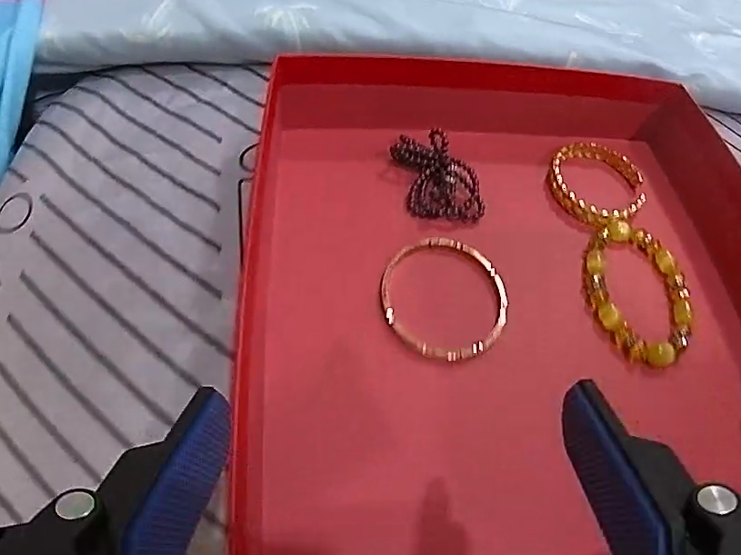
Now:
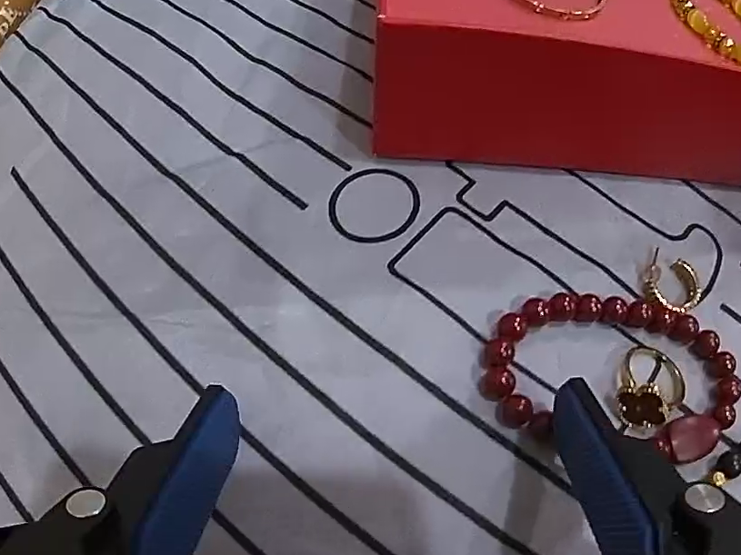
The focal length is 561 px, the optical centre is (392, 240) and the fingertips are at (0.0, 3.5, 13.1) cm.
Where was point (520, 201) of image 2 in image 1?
out of view
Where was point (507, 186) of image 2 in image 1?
out of view
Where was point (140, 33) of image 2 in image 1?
[29, 413]
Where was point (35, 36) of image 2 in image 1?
out of view
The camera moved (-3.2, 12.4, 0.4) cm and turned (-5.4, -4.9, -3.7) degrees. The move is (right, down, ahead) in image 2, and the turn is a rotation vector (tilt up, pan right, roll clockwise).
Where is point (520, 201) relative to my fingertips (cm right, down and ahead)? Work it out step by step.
Match in image 1: out of view, so can't triangulate
Depth by eye ≈ 16.1 cm
Right of the camera ≈ 3.8 cm
Down from the camera ≈ -1.2 cm
From the fingertips = (right, down, depth) - fingertips = (3.8, -1.2, 16.1) - (0.0, 3.5, 13.1) = (3.8, -4.7, 3.0) cm
Between the fingers? no
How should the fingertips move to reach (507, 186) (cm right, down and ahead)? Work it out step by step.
Match in image 1: out of view, so can't triangulate
Depth by eye ≈ 16.4 cm
Right of the camera = (x - centre x) × depth / focal length = (507 - 392) × 16.4 / 561 = 3.4 cm
Down from the camera = (y - centre y) × depth / focal length = (186 - 240) × 16.4 / 561 = -1.6 cm
From the fingertips = (right, down, depth) - fingertips = (3.4, -1.6, 16.4) - (0.0, 3.5, 13.1) = (3.4, -5.1, 3.3) cm
Between the fingers? no
